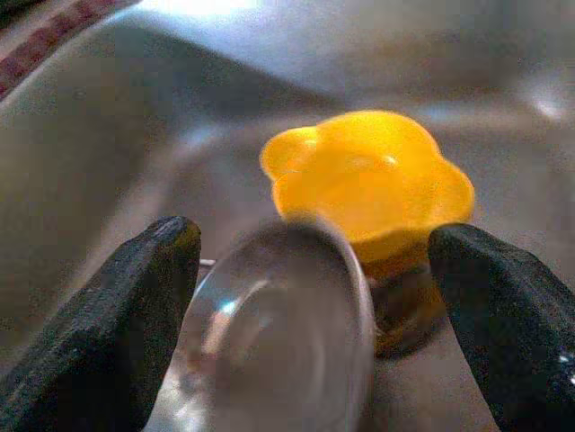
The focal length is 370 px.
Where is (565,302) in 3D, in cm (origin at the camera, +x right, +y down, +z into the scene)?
(4.9, 1.6, 6.2)

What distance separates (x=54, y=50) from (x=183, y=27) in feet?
0.34

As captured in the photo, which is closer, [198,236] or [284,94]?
[198,236]

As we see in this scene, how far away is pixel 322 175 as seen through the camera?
264 millimetres

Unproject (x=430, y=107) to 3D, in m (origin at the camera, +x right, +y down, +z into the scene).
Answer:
(0.109, -0.078, 0.270)

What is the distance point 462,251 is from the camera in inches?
3.29

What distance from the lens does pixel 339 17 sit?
240 millimetres

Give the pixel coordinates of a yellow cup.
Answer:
[368, 184]

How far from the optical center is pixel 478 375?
0.256 feet

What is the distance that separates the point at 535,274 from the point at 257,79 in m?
0.28

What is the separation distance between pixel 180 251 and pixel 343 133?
203 mm

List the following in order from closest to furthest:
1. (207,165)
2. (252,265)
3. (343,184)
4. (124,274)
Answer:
(124,274), (252,265), (343,184), (207,165)

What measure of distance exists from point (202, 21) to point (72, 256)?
8.61 inches

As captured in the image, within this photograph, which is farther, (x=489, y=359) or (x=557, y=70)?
(x=557, y=70)

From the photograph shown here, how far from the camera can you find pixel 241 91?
31.8cm

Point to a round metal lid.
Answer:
(278,332)

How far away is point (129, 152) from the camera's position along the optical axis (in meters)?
0.34

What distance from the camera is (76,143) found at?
0.30 m

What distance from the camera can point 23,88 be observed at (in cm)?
26.7
